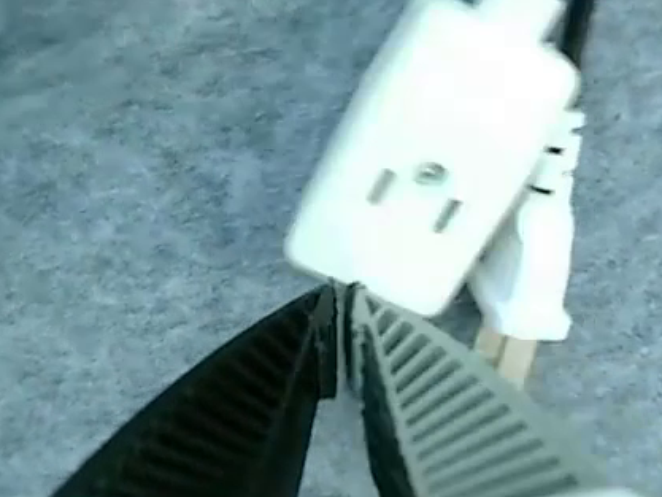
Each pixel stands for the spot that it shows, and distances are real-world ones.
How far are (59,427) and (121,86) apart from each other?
3.14 inches

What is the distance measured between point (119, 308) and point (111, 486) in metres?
0.067

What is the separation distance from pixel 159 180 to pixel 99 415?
0.058 meters

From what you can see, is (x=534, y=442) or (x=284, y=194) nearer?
(x=534, y=442)

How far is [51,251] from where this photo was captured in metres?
0.145

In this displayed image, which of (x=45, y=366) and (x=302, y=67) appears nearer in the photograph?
(x=302, y=67)

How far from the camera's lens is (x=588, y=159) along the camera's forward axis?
0.128 meters

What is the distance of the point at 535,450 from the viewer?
0.090m

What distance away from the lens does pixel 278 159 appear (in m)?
0.134

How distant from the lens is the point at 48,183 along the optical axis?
139 mm

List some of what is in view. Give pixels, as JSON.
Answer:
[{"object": "white rectangular outlet socket block", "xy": [434, 169]}]

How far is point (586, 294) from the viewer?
0.469ft

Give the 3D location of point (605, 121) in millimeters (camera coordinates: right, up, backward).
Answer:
(49, 23, -125)

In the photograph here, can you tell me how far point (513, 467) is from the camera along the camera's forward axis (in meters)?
0.088

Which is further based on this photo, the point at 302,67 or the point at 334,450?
the point at 334,450

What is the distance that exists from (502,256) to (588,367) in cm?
4.0

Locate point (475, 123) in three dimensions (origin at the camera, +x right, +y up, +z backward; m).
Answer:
(0.024, 0.021, -0.116)

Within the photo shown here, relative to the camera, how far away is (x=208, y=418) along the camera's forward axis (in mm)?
98
